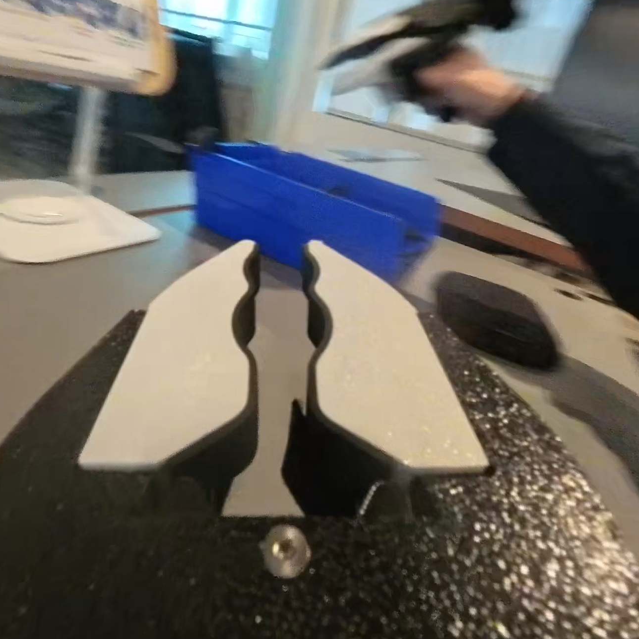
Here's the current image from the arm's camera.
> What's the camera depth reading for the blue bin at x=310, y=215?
17.0 in
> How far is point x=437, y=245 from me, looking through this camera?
29.2 in
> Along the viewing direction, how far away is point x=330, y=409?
3.0 in
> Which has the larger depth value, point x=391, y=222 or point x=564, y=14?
point x=564, y=14
